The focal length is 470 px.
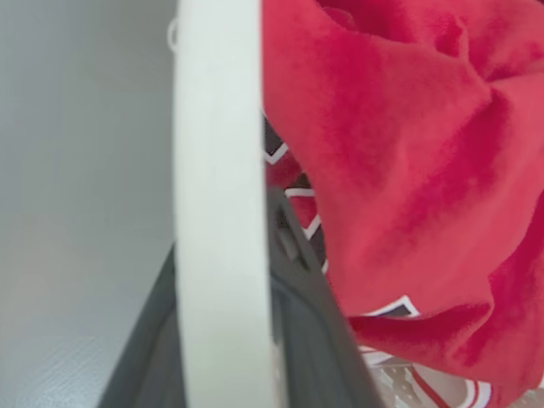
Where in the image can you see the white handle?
(211, 37)

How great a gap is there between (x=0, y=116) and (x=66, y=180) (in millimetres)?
43

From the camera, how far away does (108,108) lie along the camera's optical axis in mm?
221

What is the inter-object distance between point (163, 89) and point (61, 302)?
0.117 m

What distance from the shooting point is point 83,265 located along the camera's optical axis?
0.224 m

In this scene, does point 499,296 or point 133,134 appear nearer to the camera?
point 499,296

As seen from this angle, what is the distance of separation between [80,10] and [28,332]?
0.523 ft

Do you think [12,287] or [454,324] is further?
[12,287]

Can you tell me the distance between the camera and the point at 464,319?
0.165 metres

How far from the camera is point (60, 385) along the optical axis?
0.225m

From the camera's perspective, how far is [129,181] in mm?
227

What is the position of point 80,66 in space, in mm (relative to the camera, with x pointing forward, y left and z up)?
(215, 93, 67)

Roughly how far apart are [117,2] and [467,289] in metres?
0.197

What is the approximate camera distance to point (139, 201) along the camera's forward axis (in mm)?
229

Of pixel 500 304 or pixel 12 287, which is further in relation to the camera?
pixel 12 287

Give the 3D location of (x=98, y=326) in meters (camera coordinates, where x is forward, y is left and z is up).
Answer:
(0.229, 0.086, -0.061)

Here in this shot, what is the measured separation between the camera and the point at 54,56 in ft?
0.692

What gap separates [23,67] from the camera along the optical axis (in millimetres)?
207
